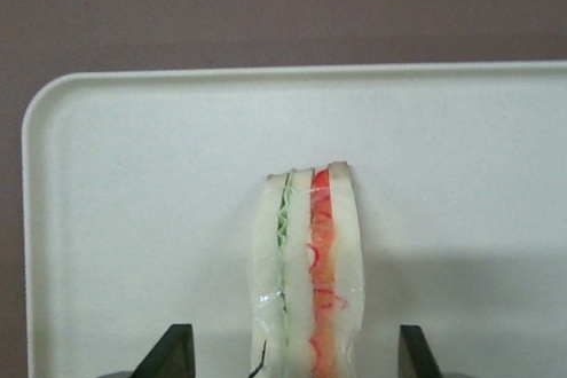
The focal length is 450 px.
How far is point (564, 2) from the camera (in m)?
0.245
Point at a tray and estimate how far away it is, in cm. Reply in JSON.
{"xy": [535, 214], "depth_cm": 24.5}
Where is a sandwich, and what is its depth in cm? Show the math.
Location: (308, 317)
Edge pixels: (252, 313), (362, 313)
Span in the image = 362 - 252 = 110 px
True span ≈ 5.0 cm
Distance = focal length × true span / span in the image = 450 × 5.0 / 110 = 20.5 cm
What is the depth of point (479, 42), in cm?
24.7
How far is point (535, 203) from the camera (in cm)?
24.5
